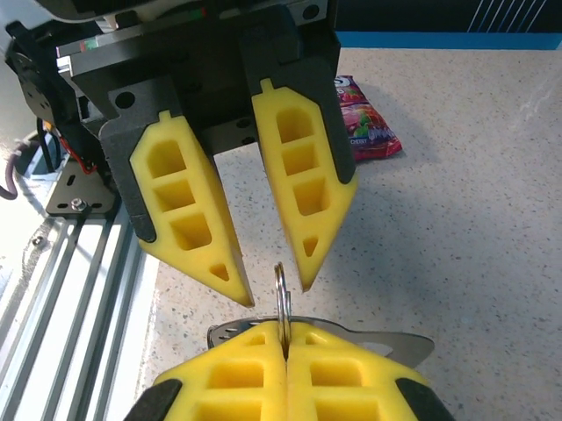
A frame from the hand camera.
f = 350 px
Q1. lateral offset of the snack bag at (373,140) from the gripper fingers? Answer in a sentence.
A1. My estimate is 4.1 in to the right.

Q2. How far away from the viewer does the snack bag sit? Tell me briefly.
A2. Somewhere near 15.9 in.

